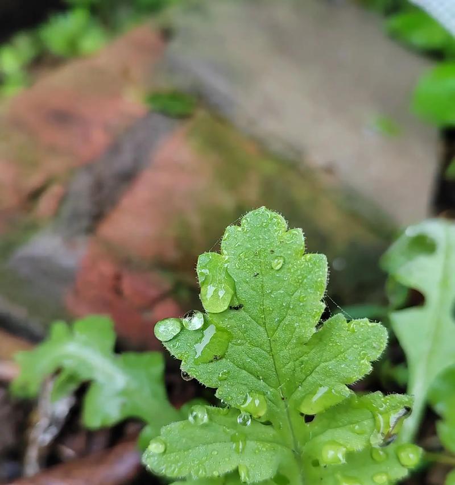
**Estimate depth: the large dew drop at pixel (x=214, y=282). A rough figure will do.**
110 millimetres from the camera.

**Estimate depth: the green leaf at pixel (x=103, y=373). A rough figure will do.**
139 millimetres from the camera.

